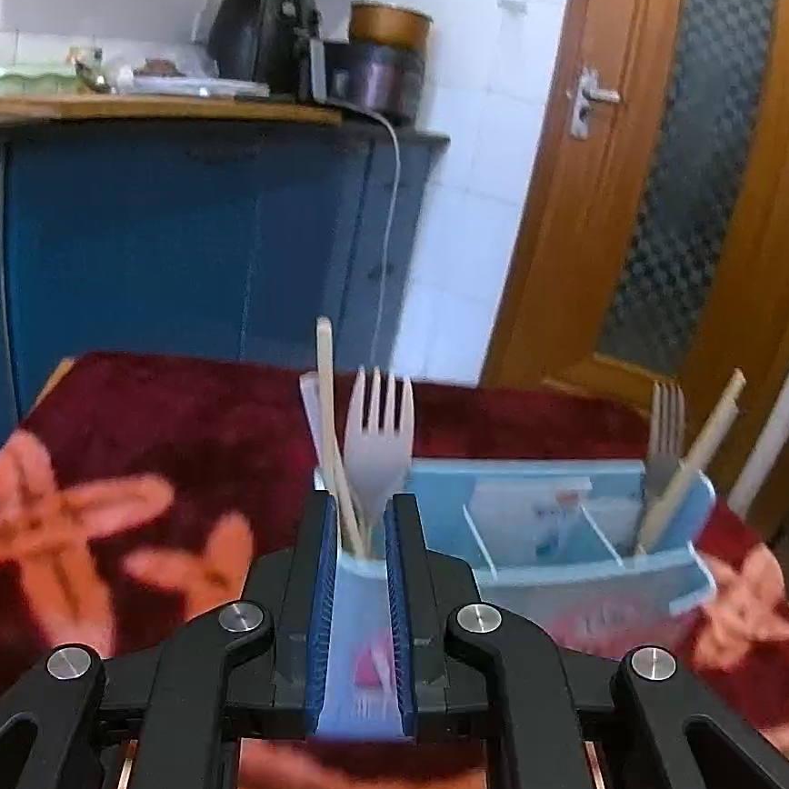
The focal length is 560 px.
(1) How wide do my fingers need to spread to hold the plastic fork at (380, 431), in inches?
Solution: 1.0
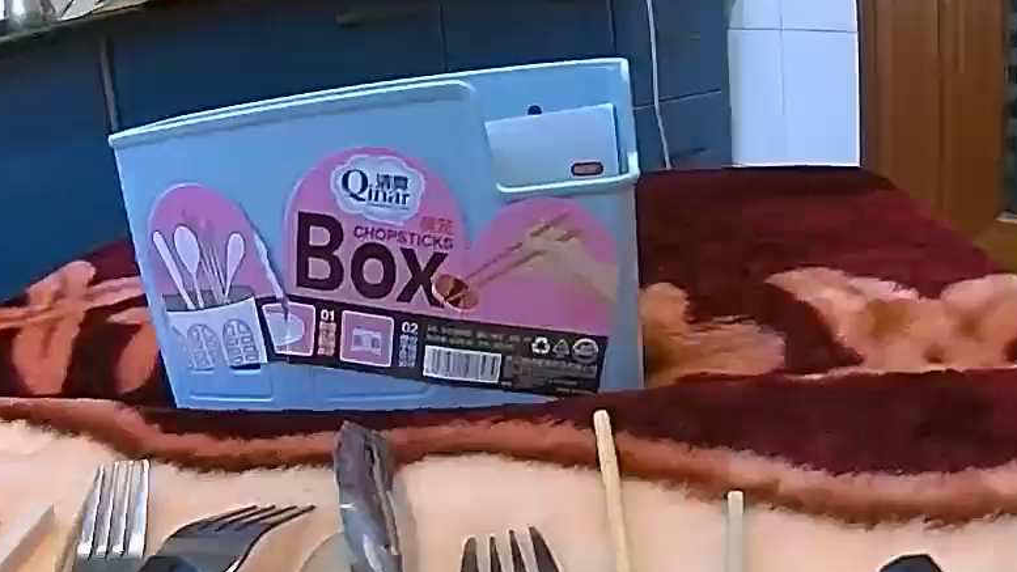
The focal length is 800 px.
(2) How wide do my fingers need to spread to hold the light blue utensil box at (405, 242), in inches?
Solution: 4.3
